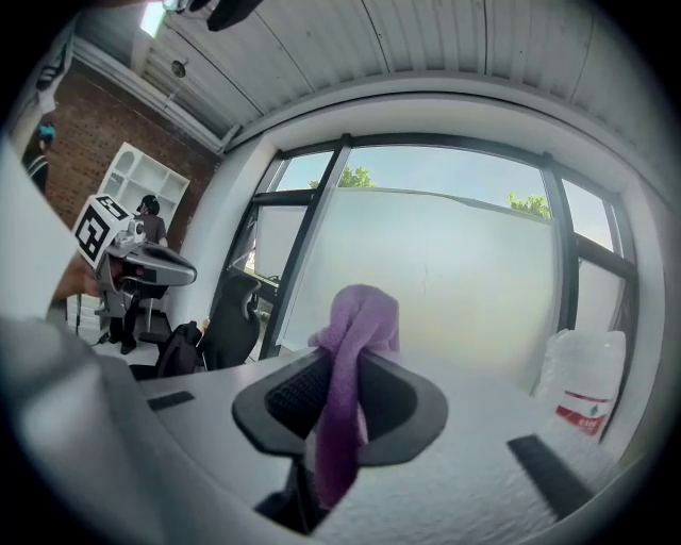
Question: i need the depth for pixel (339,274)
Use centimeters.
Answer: 104.3 centimeters

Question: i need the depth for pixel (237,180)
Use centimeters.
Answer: 130.7 centimeters

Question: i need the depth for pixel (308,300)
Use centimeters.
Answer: 110.2 centimeters

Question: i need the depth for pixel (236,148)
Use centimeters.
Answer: 166.4 centimeters

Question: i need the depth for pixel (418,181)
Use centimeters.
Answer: 95.9 centimeters

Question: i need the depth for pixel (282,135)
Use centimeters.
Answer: 133.2 centimeters

